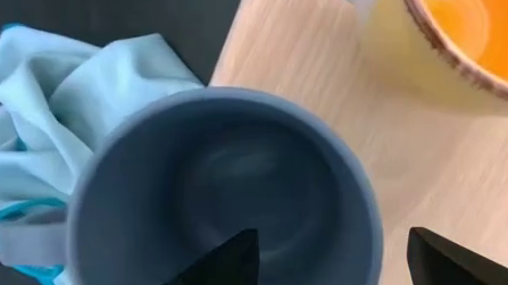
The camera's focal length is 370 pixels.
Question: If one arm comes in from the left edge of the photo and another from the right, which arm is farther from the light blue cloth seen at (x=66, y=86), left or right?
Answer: right

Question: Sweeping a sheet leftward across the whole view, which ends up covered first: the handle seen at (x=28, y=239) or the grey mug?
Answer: the grey mug

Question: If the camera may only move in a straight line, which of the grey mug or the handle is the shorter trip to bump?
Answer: the handle

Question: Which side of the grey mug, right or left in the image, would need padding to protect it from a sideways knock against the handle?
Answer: left

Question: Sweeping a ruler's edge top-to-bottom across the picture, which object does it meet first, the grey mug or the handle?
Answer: the grey mug

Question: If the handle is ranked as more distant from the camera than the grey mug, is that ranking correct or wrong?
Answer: wrong

